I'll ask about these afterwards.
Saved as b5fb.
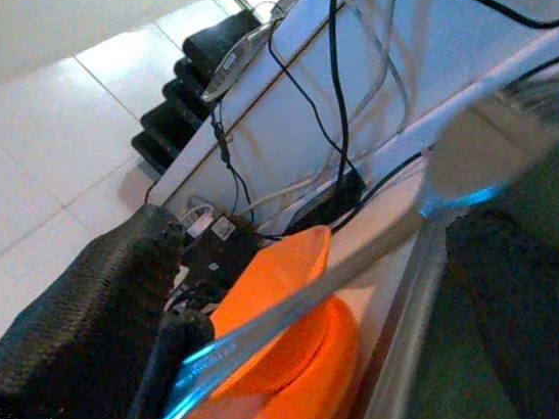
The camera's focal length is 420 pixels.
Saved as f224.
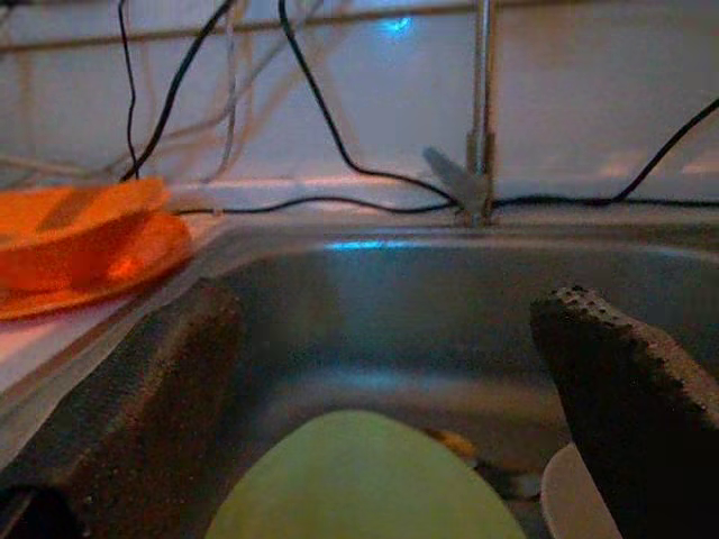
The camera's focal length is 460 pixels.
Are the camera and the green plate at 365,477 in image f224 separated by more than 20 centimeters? Yes.
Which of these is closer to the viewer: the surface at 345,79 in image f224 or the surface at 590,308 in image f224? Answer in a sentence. Comparing the surface at 345,79 in image f224 and the surface at 590,308 in image f224, the smaller distance from the camera belongs to the surface at 590,308 in image f224.
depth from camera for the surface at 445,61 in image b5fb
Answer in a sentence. The surface at 445,61 in image b5fb has a depth from the camera of 42.8 centimeters.
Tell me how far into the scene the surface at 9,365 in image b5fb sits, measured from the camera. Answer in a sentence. The scene depth at the surface at 9,365 in image b5fb is 5.7 centimeters.
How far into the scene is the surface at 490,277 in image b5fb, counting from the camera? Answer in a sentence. The z-distance from the camera to the surface at 490,277 in image b5fb is 8.1 centimeters.
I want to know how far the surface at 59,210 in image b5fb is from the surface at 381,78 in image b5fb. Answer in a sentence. A string stretched from the surface at 59,210 in image b5fb to the surface at 381,78 in image b5fb would measure 68.1 centimeters.
